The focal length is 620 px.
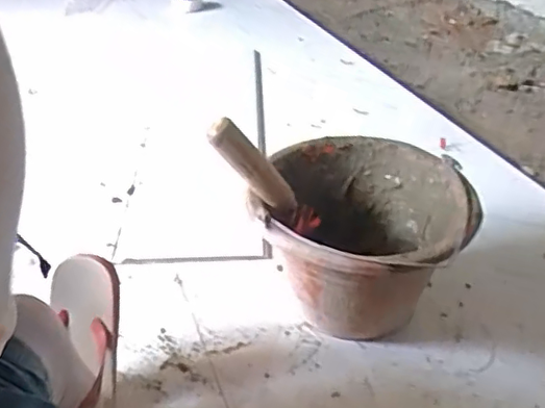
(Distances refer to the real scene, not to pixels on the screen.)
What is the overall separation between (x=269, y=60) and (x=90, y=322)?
3.587 feet

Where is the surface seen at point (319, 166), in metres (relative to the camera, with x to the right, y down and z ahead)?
(0.064, -0.052, 0.848)

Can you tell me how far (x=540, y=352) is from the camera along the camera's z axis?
73.0cm

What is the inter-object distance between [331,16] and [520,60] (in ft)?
2.17

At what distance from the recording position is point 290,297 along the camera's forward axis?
800 mm

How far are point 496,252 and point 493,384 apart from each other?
0.26 metres

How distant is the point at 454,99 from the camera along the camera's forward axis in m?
1.52

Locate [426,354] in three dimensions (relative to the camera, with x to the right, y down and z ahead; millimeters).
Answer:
(182, 177, 727)

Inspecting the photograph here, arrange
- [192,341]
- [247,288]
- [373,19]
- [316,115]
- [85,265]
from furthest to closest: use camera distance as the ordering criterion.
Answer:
[373,19] > [316,115] > [247,288] > [192,341] > [85,265]

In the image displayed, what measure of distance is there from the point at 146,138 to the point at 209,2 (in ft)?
3.39

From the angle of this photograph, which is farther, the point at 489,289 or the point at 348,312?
the point at 489,289

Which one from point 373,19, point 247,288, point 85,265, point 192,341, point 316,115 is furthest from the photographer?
point 373,19

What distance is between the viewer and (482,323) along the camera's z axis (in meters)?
0.77

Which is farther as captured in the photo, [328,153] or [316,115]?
[316,115]

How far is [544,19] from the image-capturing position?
1.85m

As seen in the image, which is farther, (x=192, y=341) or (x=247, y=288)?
(x=247, y=288)

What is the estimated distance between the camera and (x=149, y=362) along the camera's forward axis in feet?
2.38

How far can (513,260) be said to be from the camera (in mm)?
877

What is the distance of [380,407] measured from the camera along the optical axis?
667mm

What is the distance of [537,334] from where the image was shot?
74.6 cm

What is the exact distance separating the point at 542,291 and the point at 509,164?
14.71 inches

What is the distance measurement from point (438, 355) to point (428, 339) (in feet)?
0.17

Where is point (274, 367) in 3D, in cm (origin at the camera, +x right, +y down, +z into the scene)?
(0.2, 19.2, 71.9)
